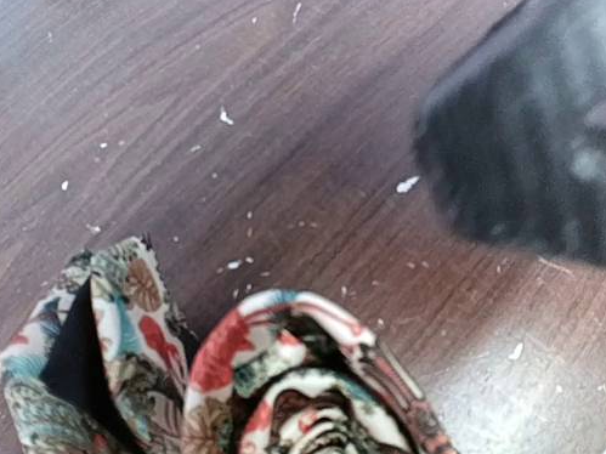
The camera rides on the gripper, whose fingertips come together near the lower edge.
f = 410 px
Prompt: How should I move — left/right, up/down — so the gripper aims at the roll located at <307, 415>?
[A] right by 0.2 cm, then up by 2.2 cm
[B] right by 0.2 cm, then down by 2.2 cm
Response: [A] right by 0.2 cm, then up by 2.2 cm

